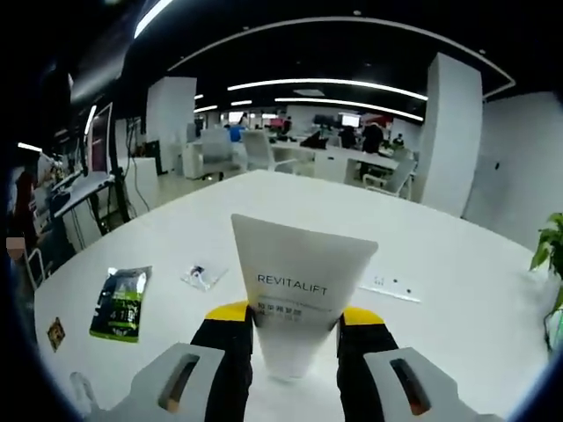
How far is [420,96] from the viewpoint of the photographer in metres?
2.920

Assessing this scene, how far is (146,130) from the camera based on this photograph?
9.505 ft

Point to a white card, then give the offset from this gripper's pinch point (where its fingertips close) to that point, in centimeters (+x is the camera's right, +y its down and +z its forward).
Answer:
(387, 287), offset (15.6, 6.3, 15.6)

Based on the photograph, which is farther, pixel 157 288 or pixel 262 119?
pixel 262 119

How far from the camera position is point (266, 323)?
90 millimetres

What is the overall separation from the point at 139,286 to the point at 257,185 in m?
0.570

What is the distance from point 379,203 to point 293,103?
4963 mm

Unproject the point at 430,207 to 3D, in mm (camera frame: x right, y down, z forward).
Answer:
(1884, -178, 2044)

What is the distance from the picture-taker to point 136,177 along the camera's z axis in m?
1.313

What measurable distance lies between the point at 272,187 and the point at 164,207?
1.320 feet

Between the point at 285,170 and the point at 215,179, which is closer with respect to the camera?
the point at 285,170

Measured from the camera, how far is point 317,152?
2051mm

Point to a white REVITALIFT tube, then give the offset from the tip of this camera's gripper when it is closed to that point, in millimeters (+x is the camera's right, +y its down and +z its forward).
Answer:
(300, 281), offset (-8, -30, -54)

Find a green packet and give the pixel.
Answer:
[121,303]

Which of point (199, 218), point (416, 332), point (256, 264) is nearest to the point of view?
point (256, 264)

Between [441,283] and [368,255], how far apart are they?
0.371 m

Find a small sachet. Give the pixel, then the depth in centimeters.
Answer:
(198, 277), 27.3 centimeters

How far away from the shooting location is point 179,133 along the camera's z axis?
10.724ft

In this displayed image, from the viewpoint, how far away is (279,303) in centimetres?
8.0

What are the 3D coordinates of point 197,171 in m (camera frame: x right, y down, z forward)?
(-1.771, -0.895, 3.057)

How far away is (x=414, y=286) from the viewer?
0.281m
